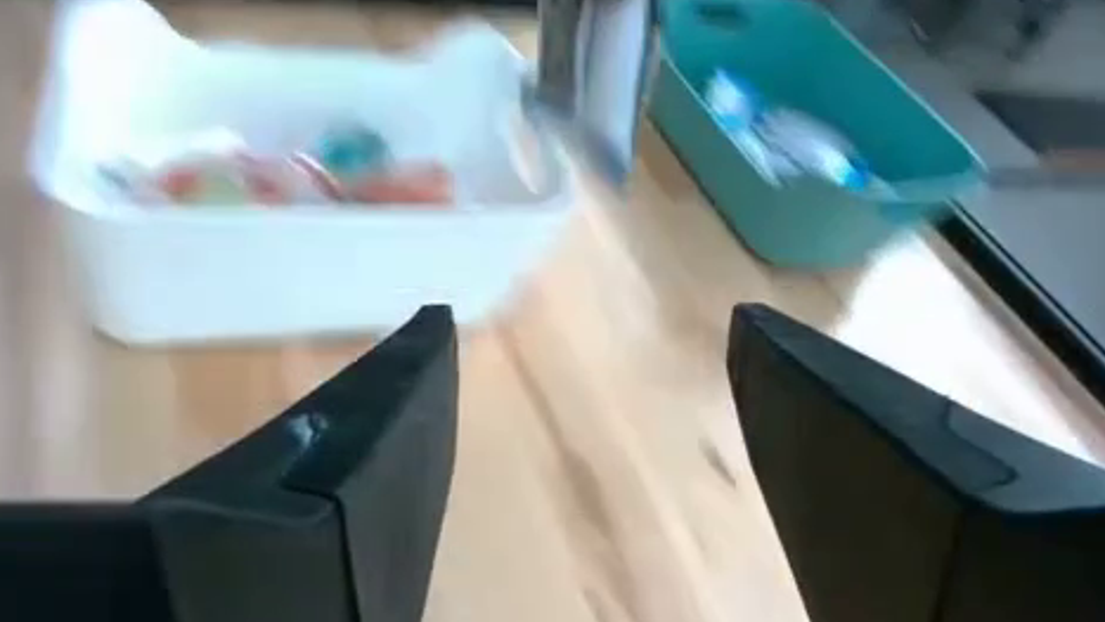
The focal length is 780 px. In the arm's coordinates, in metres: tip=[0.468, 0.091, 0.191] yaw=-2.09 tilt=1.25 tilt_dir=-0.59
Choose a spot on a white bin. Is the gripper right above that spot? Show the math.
White bin: pixel (197, 275)
Spot straight below the gripper: below the picture
Error right in the picture ≈ -0.106 m
Error up in the picture ≈ 0.123 m
Picture right, in the arm's axes = (cos(yaw), sin(yaw)) = (cos(-2.09), sin(-2.09)) = (-0.496, -0.868)
Picture up, in the arm's axes = (-sin(yaw), cos(yaw)) = (0.868, -0.496)
Move = error right · picture right + error up · picture up = -0.106 · (-0.496, -0.868) + 0.123 · (0.868, -0.496) = (0.159, 0.031) m
Target = tip + move = (0.468, 0.091) + (0.159, 0.031) = (0.627, 0.122) m
Distance to move = √(0.159² + 0.031²) = 0.162 m
Lined up (within 0.02 m)? 0.162 ≥ 0.02, so no
